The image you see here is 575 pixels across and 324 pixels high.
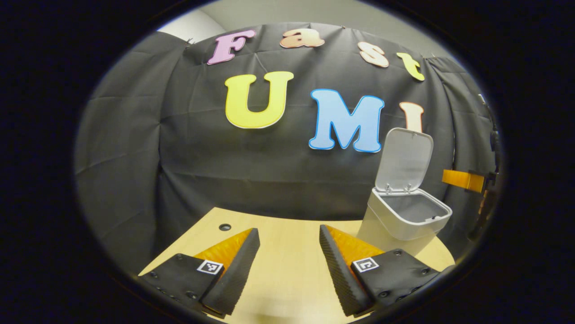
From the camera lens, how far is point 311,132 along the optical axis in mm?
636

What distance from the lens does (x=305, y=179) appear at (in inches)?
26.80

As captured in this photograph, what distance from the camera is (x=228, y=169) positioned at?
2.238 ft

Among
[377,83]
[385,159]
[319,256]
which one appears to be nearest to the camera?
[385,159]

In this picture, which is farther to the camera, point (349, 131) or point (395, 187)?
point (349, 131)

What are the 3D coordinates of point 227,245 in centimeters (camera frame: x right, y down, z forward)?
(-5.1, 7.7, 9.6)

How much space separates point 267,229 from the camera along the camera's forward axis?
0.584 meters

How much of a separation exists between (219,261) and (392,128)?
864mm

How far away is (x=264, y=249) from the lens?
1.500ft

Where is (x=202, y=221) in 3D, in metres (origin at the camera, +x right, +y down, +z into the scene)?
(-0.423, 0.314, 0.582)

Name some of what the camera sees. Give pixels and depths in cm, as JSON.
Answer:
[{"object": "light wooden table", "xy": [288, 225], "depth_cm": 62.5}, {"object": "white desktop bin", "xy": [390, 225], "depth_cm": 23.5}]

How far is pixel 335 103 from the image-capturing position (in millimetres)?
586

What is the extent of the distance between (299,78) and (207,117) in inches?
20.23

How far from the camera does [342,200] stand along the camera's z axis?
699 millimetres

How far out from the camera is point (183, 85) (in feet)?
1.881

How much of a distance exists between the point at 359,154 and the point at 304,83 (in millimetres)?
475

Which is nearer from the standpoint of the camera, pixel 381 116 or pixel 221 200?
pixel 381 116

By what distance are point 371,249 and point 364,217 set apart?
1.231ft
